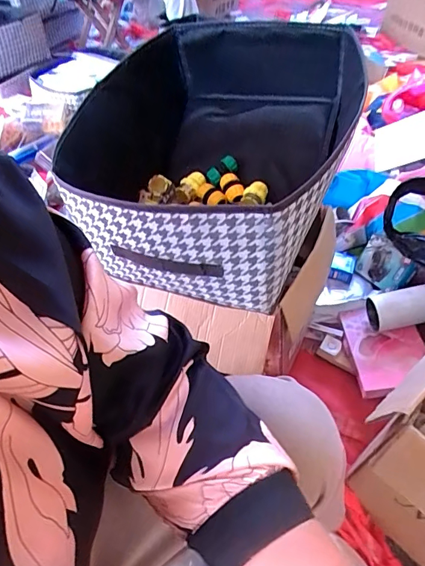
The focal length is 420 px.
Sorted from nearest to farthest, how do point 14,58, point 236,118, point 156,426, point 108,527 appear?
1. point 156,426
2. point 108,527
3. point 236,118
4. point 14,58

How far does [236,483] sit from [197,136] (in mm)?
704

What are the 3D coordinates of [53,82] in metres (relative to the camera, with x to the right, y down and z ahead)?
(-0.645, -0.811, 1.729)

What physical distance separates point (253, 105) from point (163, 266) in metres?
0.390

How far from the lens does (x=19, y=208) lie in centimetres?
19.9

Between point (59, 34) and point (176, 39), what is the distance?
78.54 inches

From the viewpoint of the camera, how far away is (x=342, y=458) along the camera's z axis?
15.15 inches

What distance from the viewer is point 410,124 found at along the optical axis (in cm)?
116.0

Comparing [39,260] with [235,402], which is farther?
[235,402]

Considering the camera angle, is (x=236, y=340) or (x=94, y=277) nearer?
(x=94, y=277)

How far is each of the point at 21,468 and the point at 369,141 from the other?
4.535ft

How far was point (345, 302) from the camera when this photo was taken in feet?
3.169

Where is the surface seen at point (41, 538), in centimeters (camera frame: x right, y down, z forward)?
(-9.4, 14.0, 22.8)

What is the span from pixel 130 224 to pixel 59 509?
1.051 ft

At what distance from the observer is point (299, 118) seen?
769 mm

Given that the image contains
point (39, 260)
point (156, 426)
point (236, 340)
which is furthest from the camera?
point (236, 340)

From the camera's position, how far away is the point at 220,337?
603 millimetres

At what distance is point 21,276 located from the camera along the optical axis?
0.192 m

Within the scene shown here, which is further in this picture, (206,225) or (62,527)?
(206,225)

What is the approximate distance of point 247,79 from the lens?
752 millimetres

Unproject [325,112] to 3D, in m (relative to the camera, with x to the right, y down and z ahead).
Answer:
(0.196, -0.295, 0.746)

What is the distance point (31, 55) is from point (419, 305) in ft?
6.865

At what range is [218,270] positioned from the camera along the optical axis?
0.512 metres
